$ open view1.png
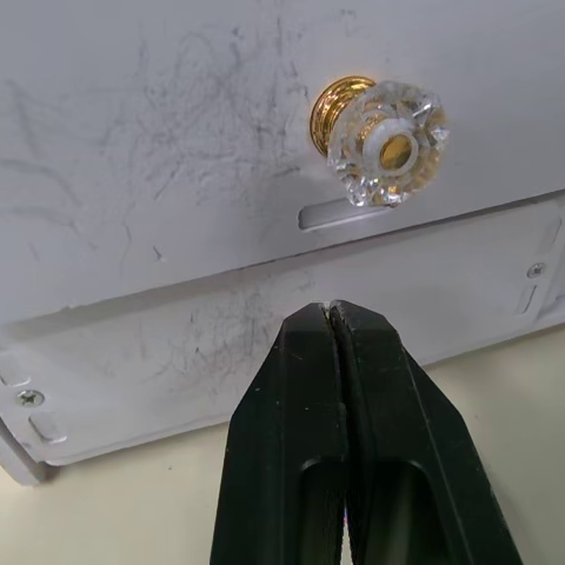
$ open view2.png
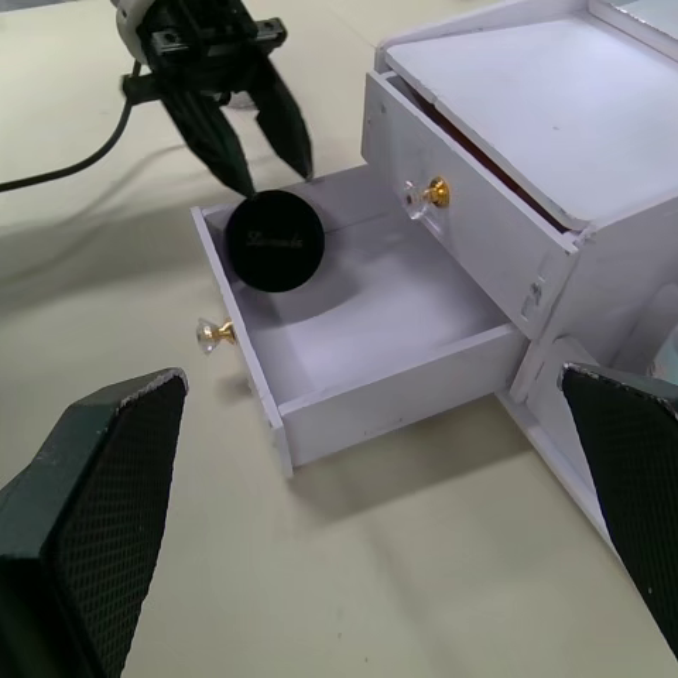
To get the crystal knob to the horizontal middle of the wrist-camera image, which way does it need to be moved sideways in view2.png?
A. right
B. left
A
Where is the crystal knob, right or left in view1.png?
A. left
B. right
B
